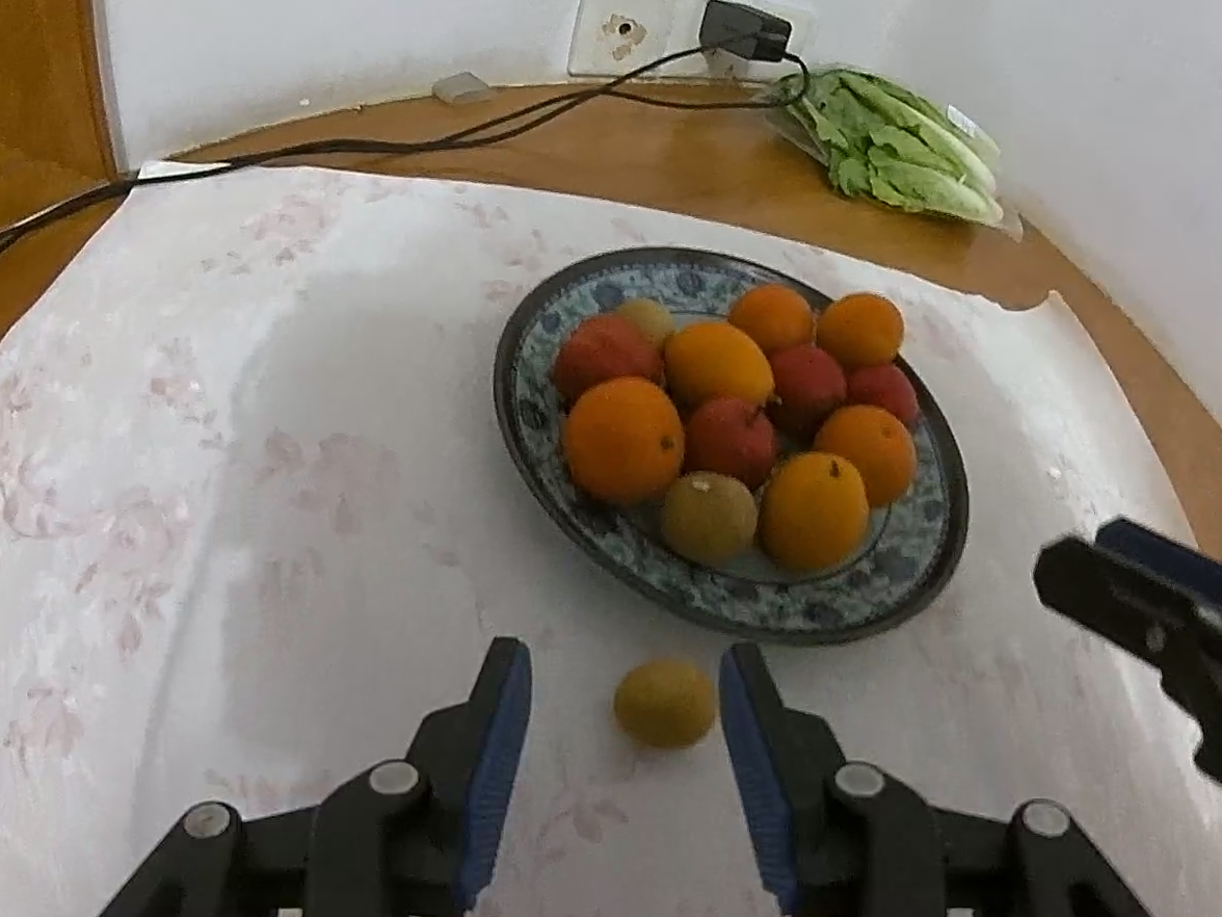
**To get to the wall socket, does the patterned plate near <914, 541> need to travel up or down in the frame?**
Up.

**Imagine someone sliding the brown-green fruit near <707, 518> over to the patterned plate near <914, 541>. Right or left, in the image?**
Right.

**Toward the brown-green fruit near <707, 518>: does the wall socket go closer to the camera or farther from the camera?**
Closer.

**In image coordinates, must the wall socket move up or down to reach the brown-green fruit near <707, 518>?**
Down.

